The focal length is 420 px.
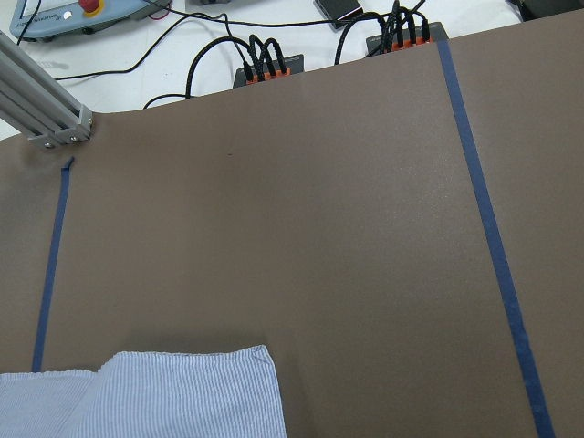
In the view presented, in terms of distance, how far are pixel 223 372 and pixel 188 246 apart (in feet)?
0.385

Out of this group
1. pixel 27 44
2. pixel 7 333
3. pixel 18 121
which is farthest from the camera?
pixel 27 44

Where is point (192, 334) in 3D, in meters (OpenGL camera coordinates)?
(-0.083, -0.097, -0.351)

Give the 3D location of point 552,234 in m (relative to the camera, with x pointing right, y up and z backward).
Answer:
(0.194, -0.012, -0.314)

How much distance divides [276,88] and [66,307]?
29.2cm

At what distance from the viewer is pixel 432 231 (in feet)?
1.103

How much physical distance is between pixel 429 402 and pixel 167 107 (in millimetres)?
375

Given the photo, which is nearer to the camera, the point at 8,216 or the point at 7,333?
the point at 7,333

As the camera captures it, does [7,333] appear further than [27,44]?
No

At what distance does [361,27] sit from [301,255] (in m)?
0.364

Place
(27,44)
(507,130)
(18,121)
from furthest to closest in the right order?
(27,44)
(18,121)
(507,130)

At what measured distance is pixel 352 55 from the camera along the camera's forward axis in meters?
0.544

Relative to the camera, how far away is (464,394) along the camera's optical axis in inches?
11.34

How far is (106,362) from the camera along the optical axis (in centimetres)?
35.8

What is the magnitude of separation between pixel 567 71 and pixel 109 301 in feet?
1.477

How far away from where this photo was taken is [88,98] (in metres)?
0.647

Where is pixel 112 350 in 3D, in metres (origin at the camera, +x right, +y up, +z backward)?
(-0.155, -0.115, -0.363)

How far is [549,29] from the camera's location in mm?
381

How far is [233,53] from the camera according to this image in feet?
1.988

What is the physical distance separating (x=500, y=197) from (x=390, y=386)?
170 millimetres

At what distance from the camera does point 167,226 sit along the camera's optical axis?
398 millimetres

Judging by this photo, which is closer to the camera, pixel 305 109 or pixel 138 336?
pixel 138 336

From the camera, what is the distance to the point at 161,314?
365 millimetres
